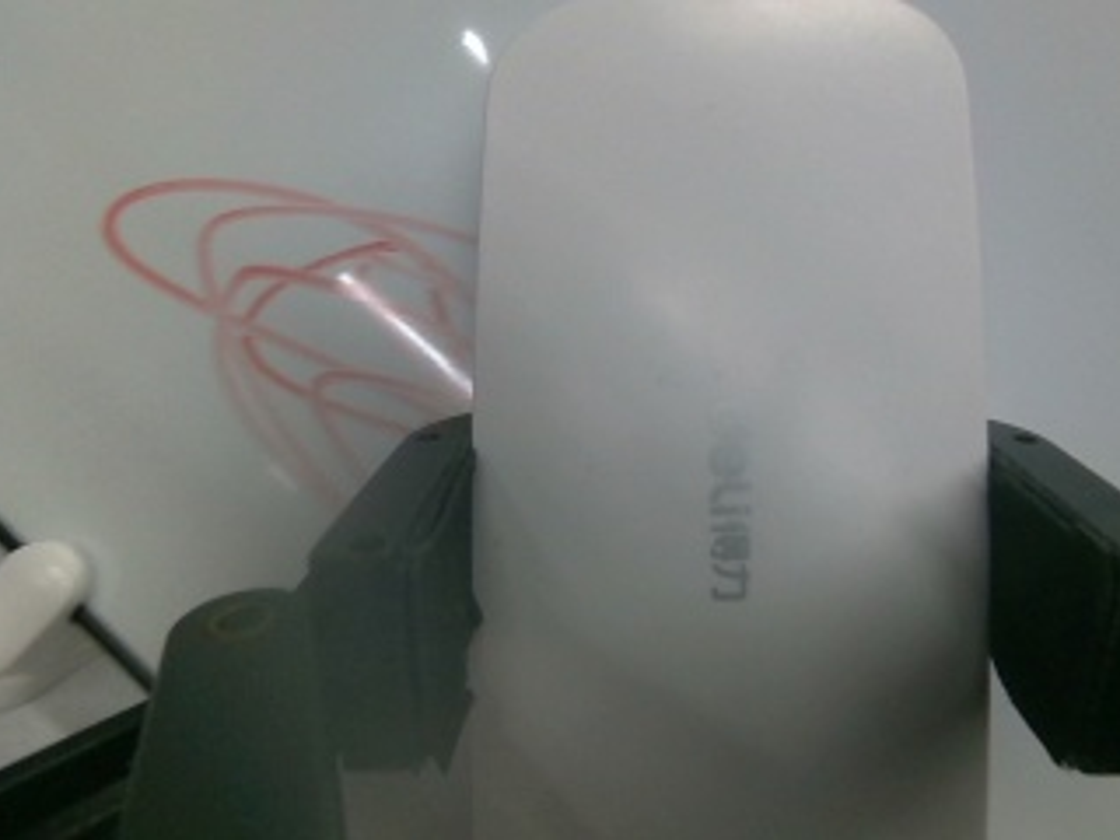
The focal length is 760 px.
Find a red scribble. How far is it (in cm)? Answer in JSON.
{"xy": [334, 302], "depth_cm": 12.2}
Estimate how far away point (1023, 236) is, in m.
0.136
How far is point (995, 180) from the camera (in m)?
0.137
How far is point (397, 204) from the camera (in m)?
0.123
